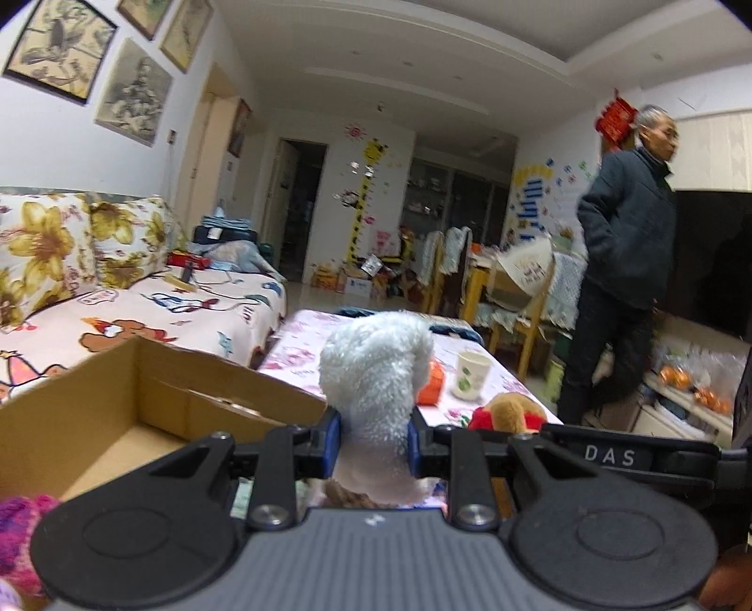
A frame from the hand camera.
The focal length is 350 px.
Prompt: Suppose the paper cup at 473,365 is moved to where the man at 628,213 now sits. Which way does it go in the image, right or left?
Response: right

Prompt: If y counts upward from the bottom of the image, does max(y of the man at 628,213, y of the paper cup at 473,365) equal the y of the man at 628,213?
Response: yes

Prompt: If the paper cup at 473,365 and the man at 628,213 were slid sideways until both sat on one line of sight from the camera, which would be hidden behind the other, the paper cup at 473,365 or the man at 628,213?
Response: the man

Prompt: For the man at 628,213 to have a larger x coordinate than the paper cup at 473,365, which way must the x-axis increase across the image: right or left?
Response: right

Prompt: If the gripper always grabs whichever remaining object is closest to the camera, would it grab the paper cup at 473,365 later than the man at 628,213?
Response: no

